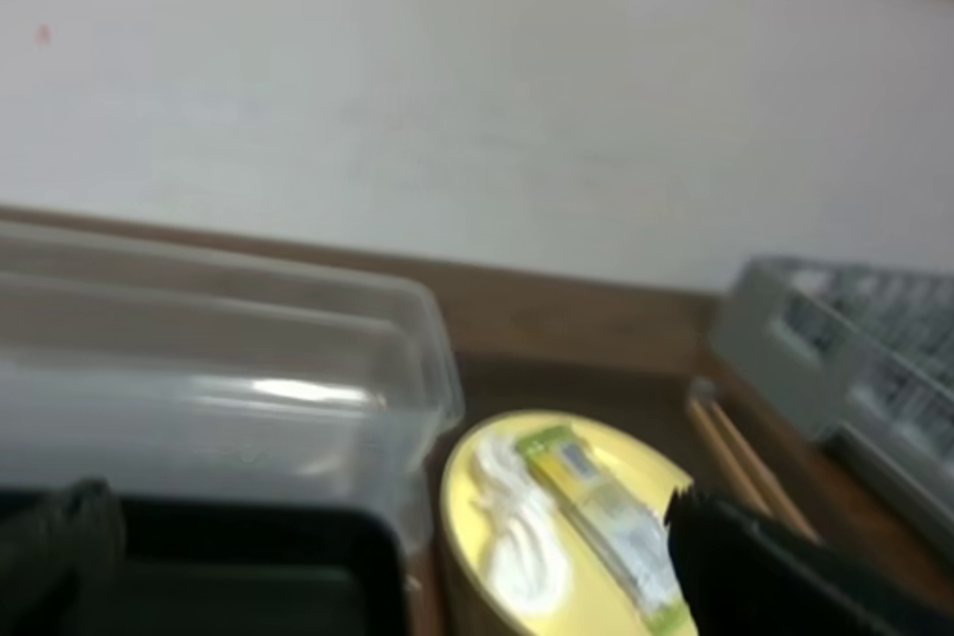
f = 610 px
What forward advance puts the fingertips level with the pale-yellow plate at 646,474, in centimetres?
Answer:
24.8
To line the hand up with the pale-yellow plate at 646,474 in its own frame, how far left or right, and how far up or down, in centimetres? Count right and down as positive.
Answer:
[17.1, 21.6]
